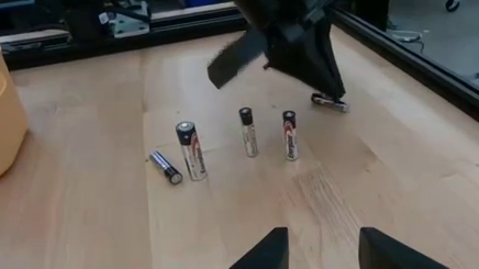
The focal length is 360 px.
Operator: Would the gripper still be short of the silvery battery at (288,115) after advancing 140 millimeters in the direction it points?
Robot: Yes
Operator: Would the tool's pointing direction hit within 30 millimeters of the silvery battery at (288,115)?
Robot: Yes
